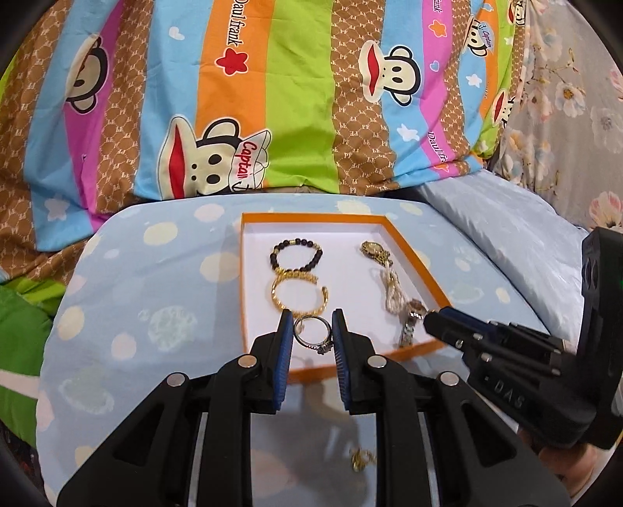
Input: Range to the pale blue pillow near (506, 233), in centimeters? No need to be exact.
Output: 39 cm
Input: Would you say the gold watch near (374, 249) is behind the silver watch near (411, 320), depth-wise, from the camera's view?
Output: yep
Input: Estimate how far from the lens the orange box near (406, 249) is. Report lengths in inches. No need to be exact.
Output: 12 in
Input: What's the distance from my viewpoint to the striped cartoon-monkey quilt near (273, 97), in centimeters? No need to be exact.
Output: 39 cm
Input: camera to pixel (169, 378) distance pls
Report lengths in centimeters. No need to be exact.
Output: 7 cm
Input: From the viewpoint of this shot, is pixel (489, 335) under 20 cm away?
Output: yep
